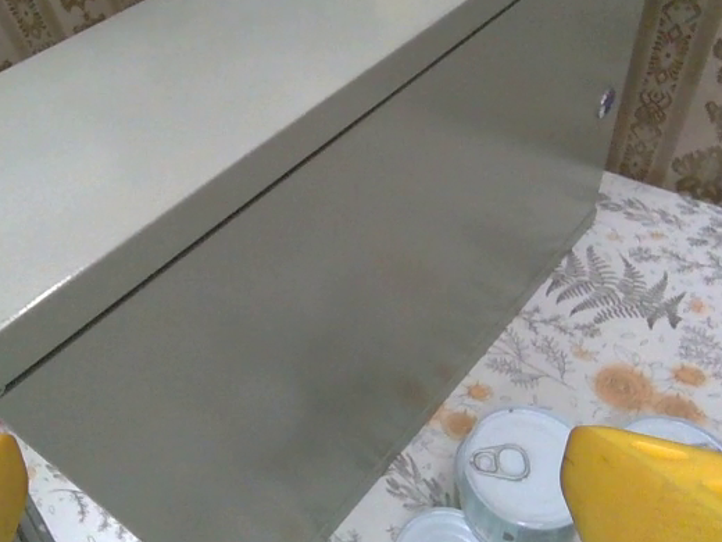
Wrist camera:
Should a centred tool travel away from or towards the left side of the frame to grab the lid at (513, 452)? away from
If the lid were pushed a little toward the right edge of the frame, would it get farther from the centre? yes
